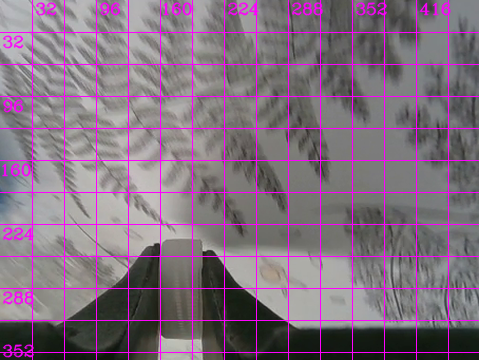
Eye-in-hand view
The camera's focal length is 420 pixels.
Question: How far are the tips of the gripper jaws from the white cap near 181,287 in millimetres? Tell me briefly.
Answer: About 18 mm from the white cap near 181,287.

